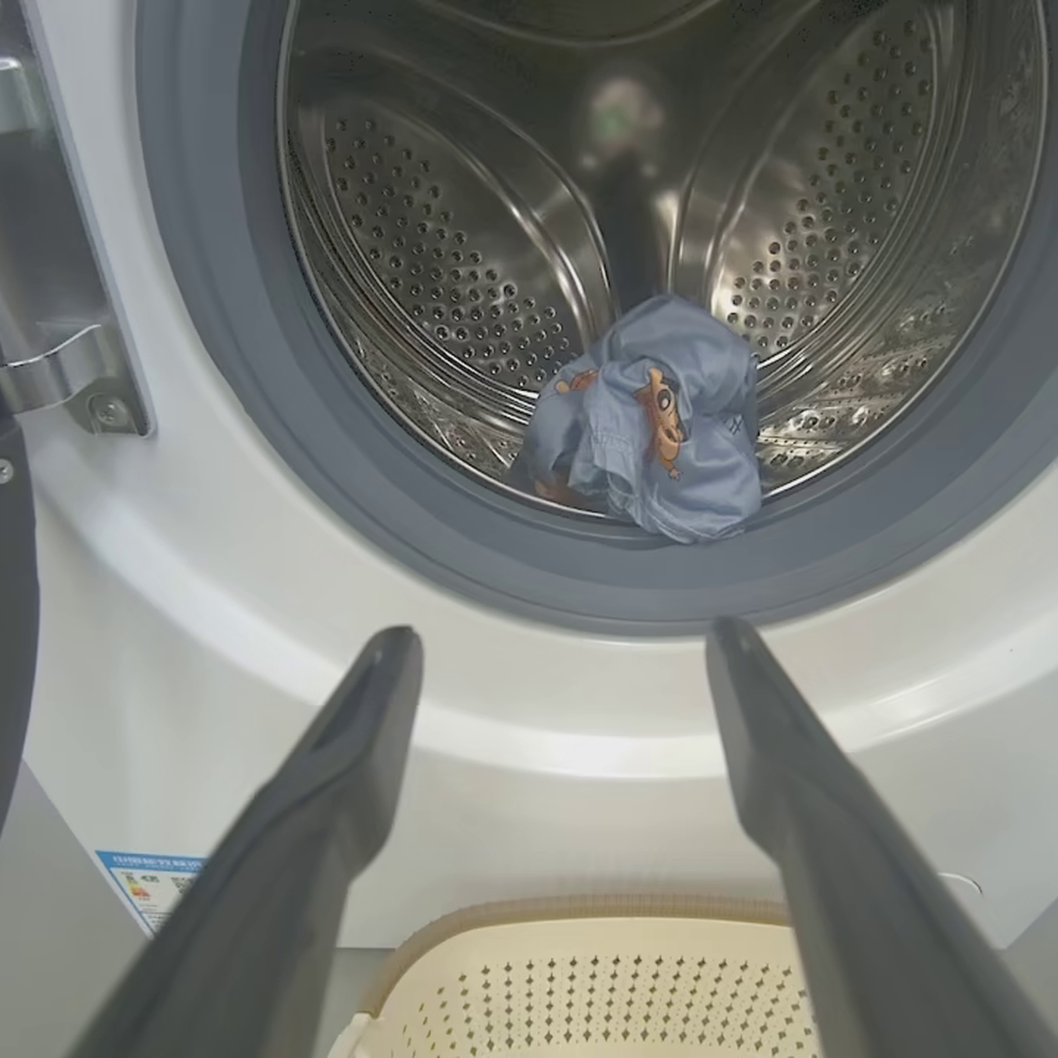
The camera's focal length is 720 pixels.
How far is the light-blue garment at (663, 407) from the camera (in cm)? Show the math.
True size ≈ 10.1 cm
Endpoints: (626, 517), (698, 307)
Size in the image = √((698 - 626)² + (517 - 307)²) = 222 px
Distance = focal length × true size / size in the image = 720 × 10.1 / 222 = 32.8 cm
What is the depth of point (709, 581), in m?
0.303
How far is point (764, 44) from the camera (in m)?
0.415
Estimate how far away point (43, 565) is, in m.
0.260
